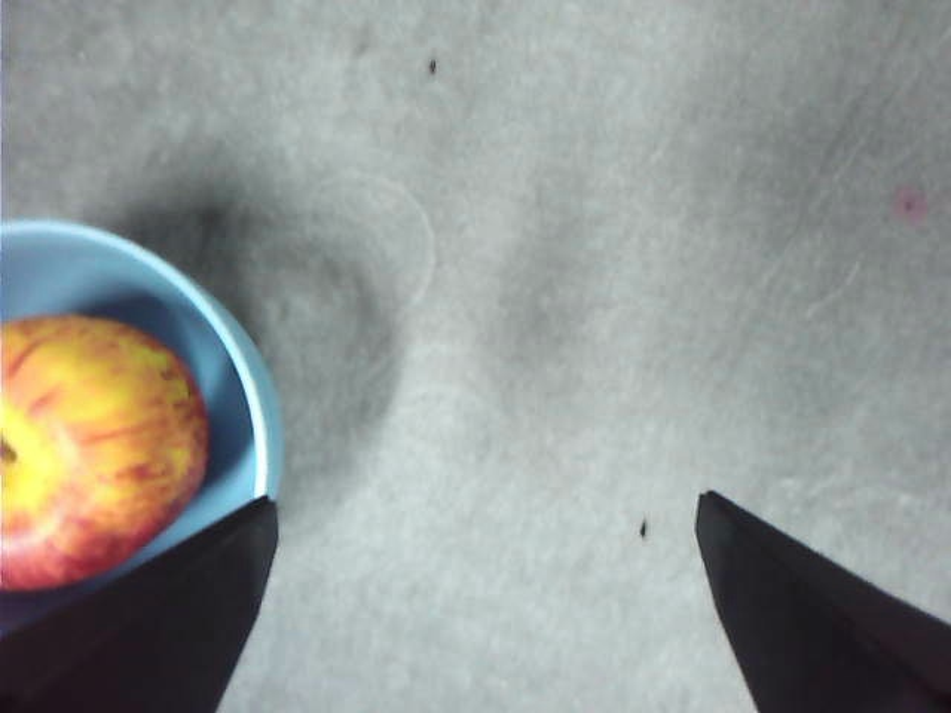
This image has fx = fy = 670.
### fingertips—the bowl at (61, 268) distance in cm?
15.6

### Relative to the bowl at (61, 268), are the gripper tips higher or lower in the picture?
lower

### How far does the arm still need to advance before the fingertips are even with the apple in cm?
4.5

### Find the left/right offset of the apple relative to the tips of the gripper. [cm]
9.5 to the left

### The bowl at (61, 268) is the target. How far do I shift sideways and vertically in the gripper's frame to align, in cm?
12.6 to the left; 2.4 up

